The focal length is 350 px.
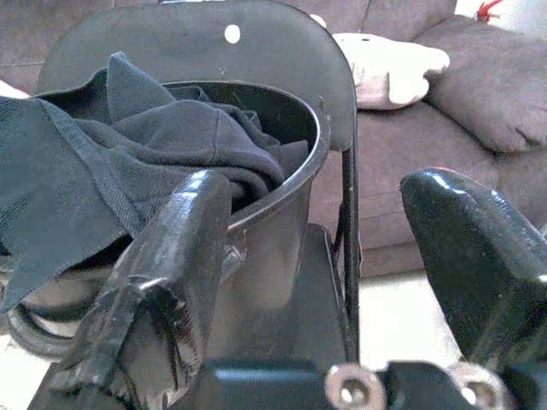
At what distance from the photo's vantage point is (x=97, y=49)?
0.482m

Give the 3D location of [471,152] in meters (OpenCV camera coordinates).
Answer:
(0.420, -0.106, 0.737)

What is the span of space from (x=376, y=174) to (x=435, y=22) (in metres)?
0.641

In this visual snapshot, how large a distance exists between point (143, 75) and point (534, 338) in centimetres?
27.8

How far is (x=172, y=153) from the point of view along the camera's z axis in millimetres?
216

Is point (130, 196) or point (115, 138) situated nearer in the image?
point (130, 196)

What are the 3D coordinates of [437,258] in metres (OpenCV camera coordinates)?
(0.039, 0.013, 0.082)

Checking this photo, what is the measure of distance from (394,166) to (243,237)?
58.9cm

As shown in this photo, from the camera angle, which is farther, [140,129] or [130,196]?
[140,129]

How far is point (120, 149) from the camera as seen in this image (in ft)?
0.663

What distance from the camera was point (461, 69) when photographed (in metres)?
0.821

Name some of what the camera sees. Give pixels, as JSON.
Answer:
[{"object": "black bucket", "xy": [282, 221]}]

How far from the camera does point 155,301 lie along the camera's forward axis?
0.057 m

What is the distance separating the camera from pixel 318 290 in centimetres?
53.5

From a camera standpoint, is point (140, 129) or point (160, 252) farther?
point (140, 129)

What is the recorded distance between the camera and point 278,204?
0.694ft

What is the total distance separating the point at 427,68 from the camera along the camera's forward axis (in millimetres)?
791

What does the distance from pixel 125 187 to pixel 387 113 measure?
2.483ft
